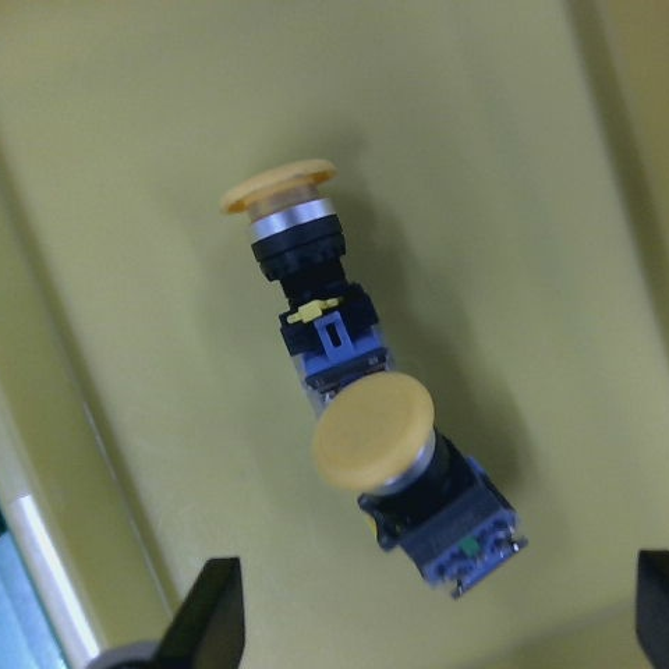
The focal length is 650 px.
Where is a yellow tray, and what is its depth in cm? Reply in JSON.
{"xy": [549, 191], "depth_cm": 23.5}
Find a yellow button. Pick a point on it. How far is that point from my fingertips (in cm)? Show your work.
Where the fingertips would meet: at (435, 568), depth ≈ 16.0 cm
Yellow button: at (374, 431), depth ≈ 18.0 cm
Ahead = object depth - fingertip depth = 18.0 - 16.0 = 2.0 cm
Right of the fingertips ≈ -1.5 cm
Down from the fingertips ≈ -3.1 cm
Total distance = √(ahead² + right² + down²) = √(2.0² + (-1.5)² + (-3.1)²) = 4.0 cm
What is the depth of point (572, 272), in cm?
23.8
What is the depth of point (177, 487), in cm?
23.1
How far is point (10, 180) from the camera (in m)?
0.216
